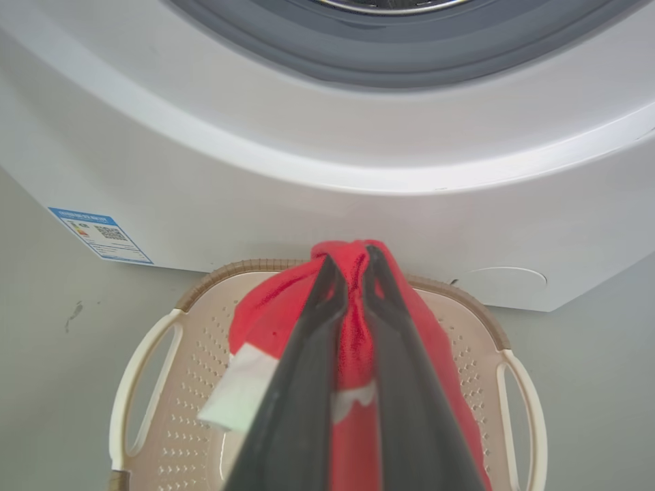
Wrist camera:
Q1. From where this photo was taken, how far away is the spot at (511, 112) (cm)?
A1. around 21.4 cm

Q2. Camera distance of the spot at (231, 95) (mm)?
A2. around 237 mm

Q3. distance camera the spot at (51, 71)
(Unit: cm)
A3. around 22.0 cm

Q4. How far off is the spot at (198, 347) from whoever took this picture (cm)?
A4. around 33.7 cm

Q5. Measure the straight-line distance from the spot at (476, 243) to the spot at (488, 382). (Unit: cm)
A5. around 12.9 cm

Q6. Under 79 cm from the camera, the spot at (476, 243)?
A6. yes

